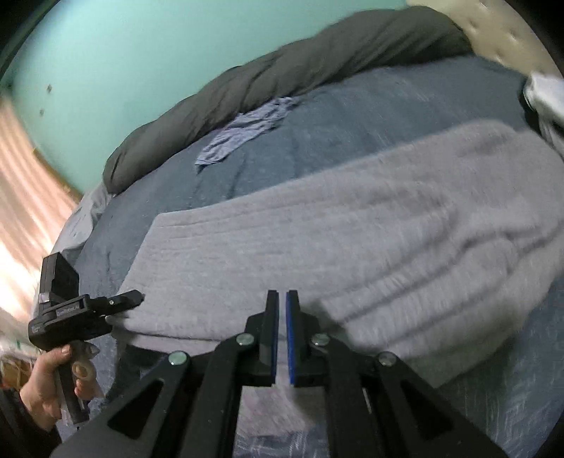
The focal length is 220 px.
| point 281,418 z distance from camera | 12.3 cm |
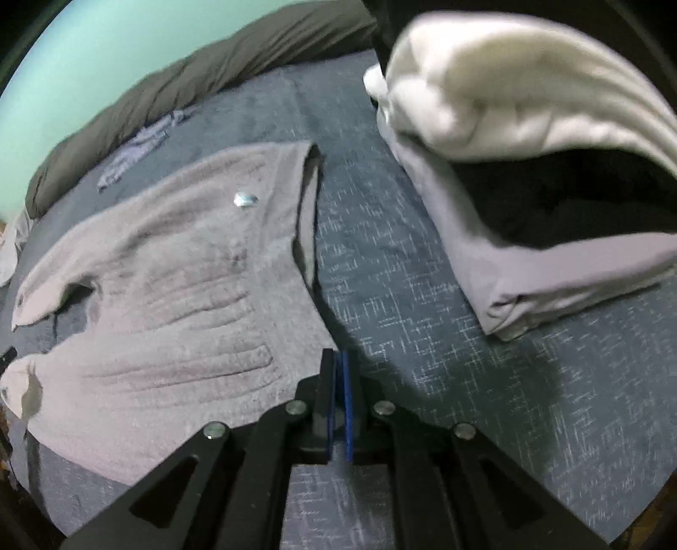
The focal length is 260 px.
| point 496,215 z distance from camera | 10.0 cm |
